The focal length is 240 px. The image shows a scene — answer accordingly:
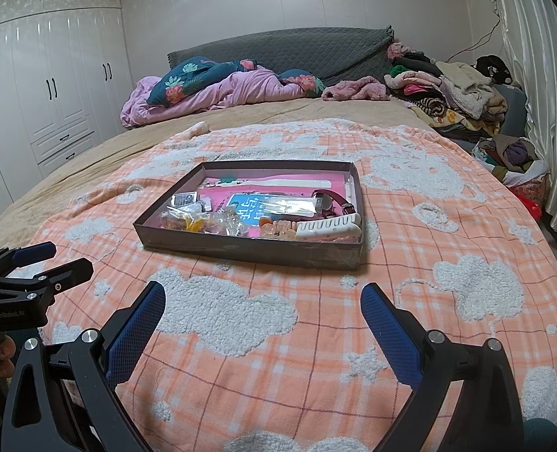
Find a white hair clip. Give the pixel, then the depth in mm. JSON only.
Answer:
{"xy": [328, 231], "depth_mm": 257}

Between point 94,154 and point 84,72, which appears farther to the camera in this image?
point 84,72

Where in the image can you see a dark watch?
[330,201]

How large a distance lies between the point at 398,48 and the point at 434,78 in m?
0.478

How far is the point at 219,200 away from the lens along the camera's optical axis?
1.305ft

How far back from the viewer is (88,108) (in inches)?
67.66

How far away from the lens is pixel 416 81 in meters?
1.190

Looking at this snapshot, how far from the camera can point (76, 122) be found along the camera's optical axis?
1.621 m

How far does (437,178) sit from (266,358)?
451mm

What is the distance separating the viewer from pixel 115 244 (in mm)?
323

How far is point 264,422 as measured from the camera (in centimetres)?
14.4

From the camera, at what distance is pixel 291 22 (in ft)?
5.347

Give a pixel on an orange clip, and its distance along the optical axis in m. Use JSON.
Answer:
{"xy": [277, 229], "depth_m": 0.280}

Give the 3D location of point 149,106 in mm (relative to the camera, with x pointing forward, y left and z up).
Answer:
(1375, 895, 836)

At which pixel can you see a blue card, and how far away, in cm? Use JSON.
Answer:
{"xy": [249, 207], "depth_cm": 37.1}

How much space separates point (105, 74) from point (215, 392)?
3079mm

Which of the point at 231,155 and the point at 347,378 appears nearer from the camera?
the point at 347,378

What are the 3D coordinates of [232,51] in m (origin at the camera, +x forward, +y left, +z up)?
(1.775, 0.398, 1.594)

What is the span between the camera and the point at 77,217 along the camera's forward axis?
421 mm

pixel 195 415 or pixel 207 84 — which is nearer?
pixel 195 415

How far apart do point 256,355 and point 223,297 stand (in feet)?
0.259
